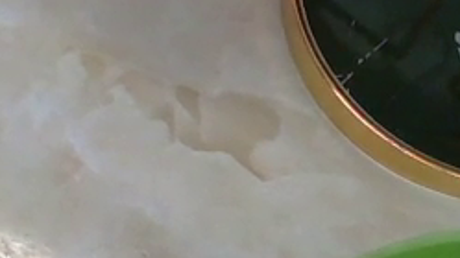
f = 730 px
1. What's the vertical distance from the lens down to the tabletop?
24.9 cm
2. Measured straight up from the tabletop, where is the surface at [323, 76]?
2.0 cm
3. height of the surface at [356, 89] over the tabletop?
2.0 cm
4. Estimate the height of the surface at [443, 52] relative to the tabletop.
2.0 cm
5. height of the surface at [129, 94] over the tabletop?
0.0 cm
